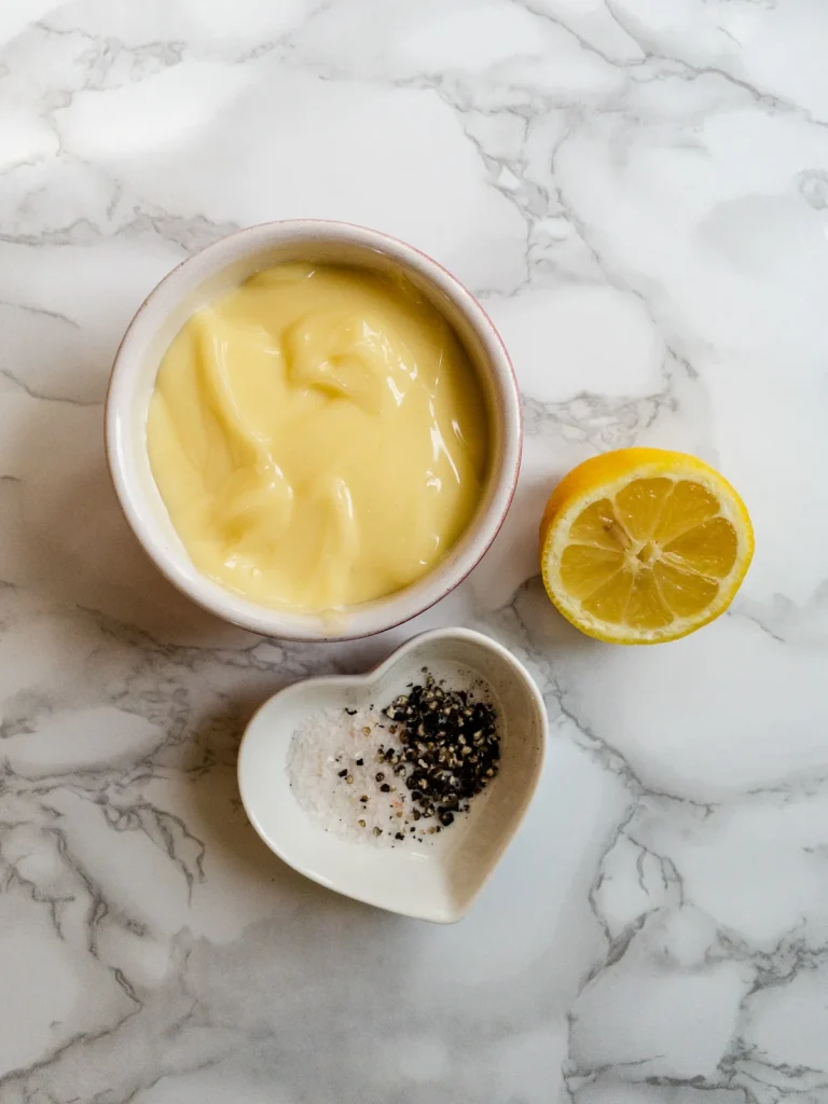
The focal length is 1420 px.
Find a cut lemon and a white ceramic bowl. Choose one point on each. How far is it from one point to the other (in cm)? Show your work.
Cut lemon: pixel (643, 546), depth ≈ 38.8 cm
White ceramic bowl: pixel (229, 276), depth ≈ 36.1 cm
Offset in the image plane ≈ 12.9 cm
Depth offset = 38.8 − 36.1 = 2.7 cm
Total distance = √(offset in the image plane² + depth offset²) = √(12.9² + 2.7²) = 13.2 cm
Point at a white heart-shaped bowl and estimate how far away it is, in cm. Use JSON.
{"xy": [402, 865], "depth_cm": 40.8}
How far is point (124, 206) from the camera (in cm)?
40.5
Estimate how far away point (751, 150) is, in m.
0.418
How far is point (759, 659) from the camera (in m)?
0.420
